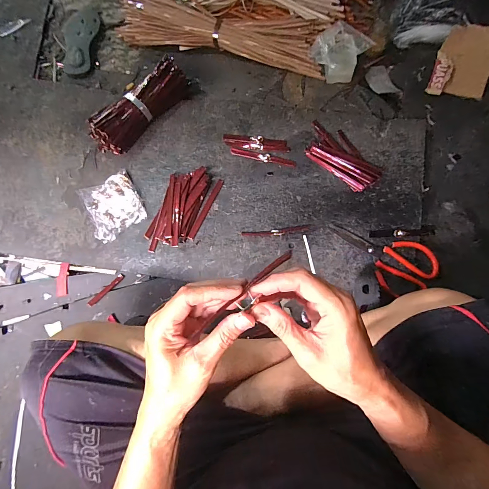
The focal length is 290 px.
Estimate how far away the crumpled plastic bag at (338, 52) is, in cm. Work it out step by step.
Edge pixels: (359, 31), (326, 82)
Real size ≈ 14.7 cm
Size in pixels = √((359 - 326)² + (82 - 31)²) = 61 px
Distance from the camera = focal length × real size / size in pixels = 290 × 14.7 / 61 = 69.9 cm
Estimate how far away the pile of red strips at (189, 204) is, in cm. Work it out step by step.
Edge pixels: (196, 169), (154, 252)
Real size ≈ 19.7 cm
Size in pixels = √((196 - 154)² + (252 - 169)²) = 93 px
Distance from the camera = focal length × real size / size in pixels = 290 × 19.7 / 93 = 61.4 cm
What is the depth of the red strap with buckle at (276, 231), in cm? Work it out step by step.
Edge pixels: (241, 235), (310, 228)
Real size ≈ 14.5 cm
Size in pixels = √((310 - 241)² + (235 - 228)²) = 69 px
Distance from the camera = focal length × real size / size in pixels = 290 × 14.5 / 69 = 60.9 cm
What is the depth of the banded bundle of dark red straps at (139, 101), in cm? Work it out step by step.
Edge pixels: (98, 145), (185, 74)
Real size ≈ 25.8 cm
Size in pixels = √((185 - 98)² + (145 - 74)²) = 112 px
Distance from the camera = focal length × real size / size in pixels = 290 × 25.8 / 112 = 66.8 cm
